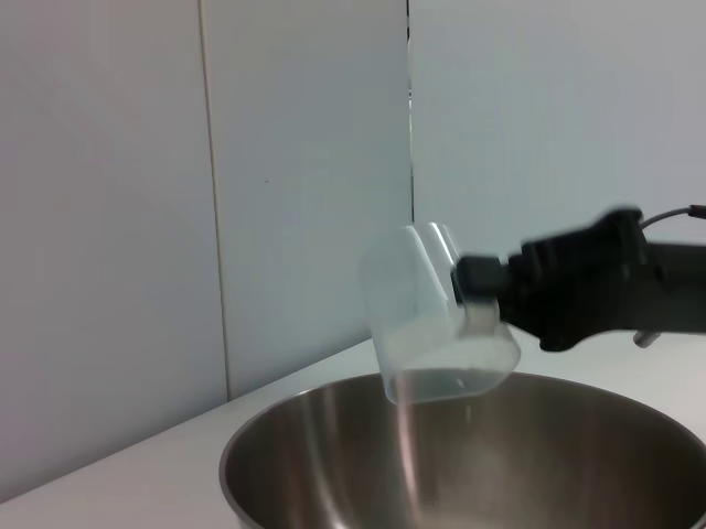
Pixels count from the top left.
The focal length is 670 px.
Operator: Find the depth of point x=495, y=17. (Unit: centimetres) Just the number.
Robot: 85.2
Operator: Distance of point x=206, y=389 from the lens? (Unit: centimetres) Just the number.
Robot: 63.2
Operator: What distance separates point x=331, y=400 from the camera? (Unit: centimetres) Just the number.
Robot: 38.1
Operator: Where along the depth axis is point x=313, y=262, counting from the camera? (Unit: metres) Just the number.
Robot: 0.759
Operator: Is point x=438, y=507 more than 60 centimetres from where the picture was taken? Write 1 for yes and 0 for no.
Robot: 0
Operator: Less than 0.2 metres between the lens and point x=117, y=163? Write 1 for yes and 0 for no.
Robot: 0
